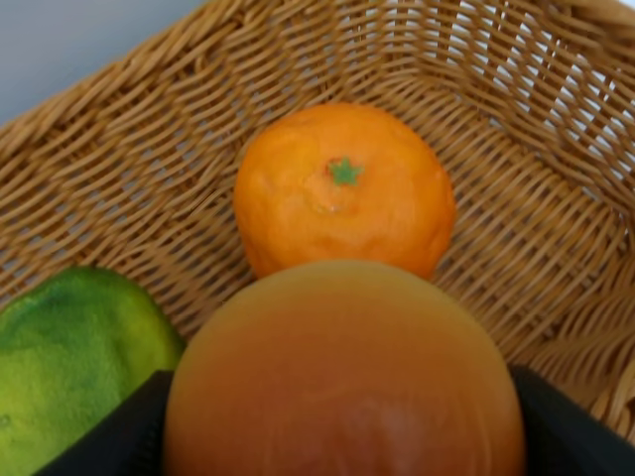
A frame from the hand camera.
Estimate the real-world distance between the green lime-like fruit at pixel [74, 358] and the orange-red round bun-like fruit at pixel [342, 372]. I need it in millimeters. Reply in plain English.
The direct distance between the green lime-like fruit at pixel [74, 358] and the orange-red round bun-like fruit at pixel [342, 372] works out to 108 millimeters.
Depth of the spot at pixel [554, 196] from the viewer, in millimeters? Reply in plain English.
The spot at pixel [554, 196] has a depth from the camera of 268 millimeters.
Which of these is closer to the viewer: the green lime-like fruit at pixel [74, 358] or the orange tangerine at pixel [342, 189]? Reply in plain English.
Of the green lime-like fruit at pixel [74, 358] and the orange tangerine at pixel [342, 189], the lower depth value goes to the green lime-like fruit.
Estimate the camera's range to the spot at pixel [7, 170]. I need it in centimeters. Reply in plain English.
Relative to the camera, the spot at pixel [7, 170] sits at a depth of 21.9 centimeters.
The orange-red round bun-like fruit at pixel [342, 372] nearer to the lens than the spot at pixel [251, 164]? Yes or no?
yes
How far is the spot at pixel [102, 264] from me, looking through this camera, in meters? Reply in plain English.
In camera coordinates, the spot at pixel [102, 264] has a depth of 0.261 meters.
